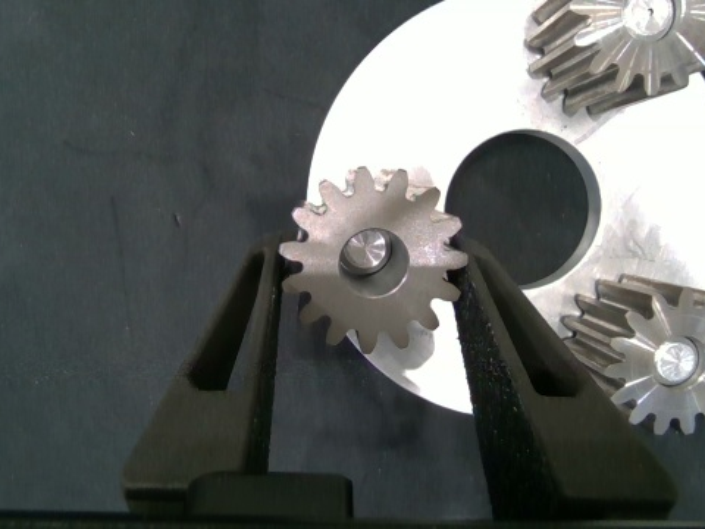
Point to a carrier pin, then give the depth in cm.
(372, 252), 12.5 centimetres
how far is it point (439, 36) to the white disc at pixel (677, 191)
9.1 centimetres
From point (561, 66), how far is point (3, 274)?
18.6 centimetres
